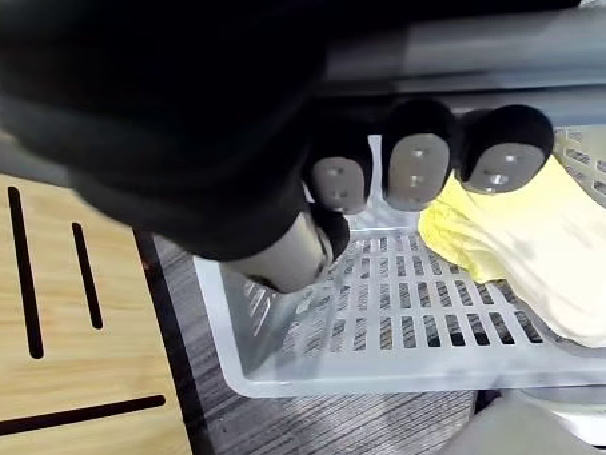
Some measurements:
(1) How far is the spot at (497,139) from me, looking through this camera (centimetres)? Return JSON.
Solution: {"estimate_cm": 7.9}
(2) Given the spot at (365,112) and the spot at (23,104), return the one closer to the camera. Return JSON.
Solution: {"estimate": "spot at (23,104)"}
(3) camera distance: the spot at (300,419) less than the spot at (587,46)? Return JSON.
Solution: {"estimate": false}
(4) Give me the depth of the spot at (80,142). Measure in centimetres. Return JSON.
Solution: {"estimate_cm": 5.9}
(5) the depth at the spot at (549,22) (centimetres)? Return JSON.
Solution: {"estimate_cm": 6.9}
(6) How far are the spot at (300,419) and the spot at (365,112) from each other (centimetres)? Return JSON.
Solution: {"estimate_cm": 69.0}
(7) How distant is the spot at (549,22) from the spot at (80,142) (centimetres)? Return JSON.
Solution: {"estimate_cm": 8.0}
